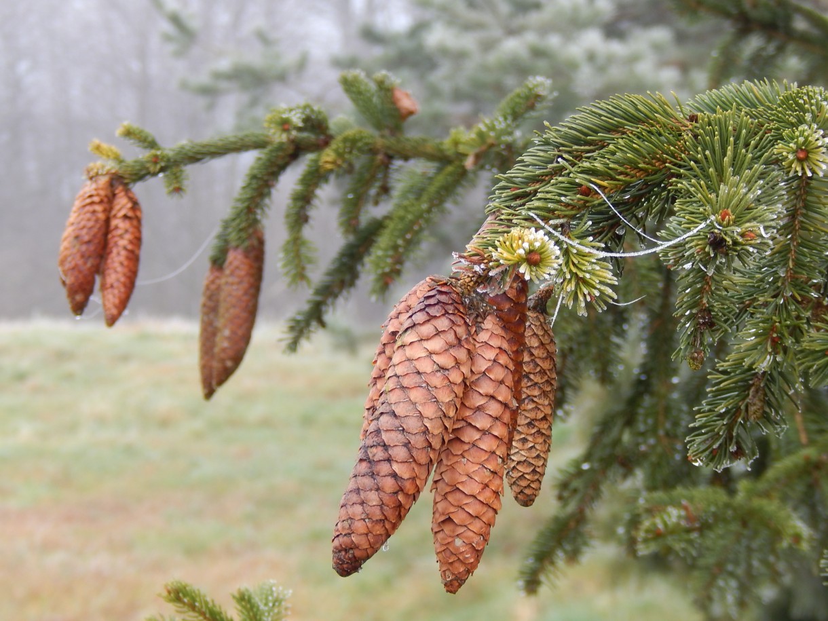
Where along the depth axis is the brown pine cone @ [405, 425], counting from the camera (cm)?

About 40.4 cm

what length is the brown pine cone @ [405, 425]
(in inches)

About 4.7 in

